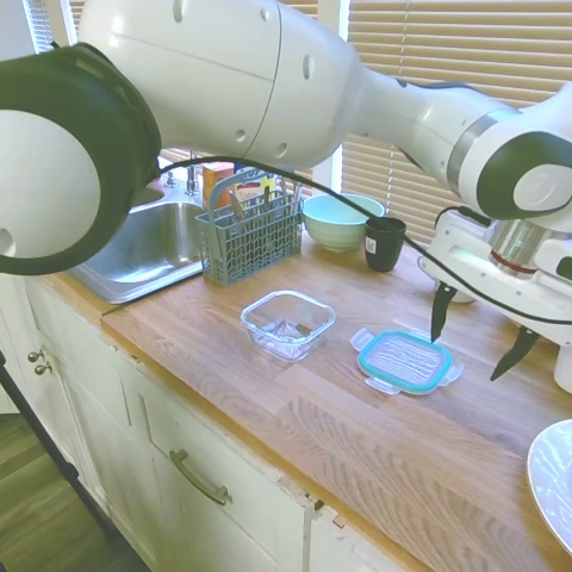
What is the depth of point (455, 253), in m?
0.570
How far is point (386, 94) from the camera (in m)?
0.440
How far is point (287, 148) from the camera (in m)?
0.313
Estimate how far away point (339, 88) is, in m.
0.301
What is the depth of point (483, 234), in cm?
54.5
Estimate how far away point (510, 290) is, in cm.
53.8
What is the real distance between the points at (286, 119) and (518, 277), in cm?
36.5
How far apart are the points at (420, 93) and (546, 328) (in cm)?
29.5
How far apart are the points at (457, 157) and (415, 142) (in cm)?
6.8
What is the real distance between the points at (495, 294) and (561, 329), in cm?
7.8
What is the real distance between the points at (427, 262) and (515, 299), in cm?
11.4
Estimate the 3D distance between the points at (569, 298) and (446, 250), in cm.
14.3
